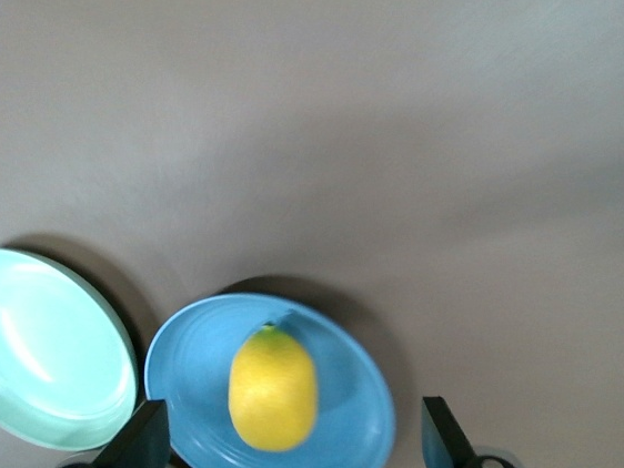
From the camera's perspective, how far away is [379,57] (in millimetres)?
256

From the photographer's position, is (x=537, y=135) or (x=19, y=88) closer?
(x=537, y=135)

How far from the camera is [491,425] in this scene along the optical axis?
0.313 meters

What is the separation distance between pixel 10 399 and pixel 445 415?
17.78 inches

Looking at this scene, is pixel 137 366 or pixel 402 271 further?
pixel 137 366

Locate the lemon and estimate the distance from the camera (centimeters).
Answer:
[272,388], 28.4 centimeters

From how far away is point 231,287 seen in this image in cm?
33.3

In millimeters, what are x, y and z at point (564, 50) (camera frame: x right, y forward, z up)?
(137, 231, 100)

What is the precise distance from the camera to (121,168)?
12.81 inches

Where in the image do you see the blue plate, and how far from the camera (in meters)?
[351,450], 0.333 meters

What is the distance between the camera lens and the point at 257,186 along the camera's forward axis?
0.302 m

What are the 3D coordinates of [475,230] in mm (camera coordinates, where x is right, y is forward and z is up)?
(105, 272, 2)

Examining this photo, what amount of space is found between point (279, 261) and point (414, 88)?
0.149 meters

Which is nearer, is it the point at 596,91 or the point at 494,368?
the point at 596,91

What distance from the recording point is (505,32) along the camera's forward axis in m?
0.235

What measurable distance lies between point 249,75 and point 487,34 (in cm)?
14.4

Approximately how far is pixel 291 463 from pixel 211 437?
74mm

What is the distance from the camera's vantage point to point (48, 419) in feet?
1.367

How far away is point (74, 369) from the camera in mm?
393
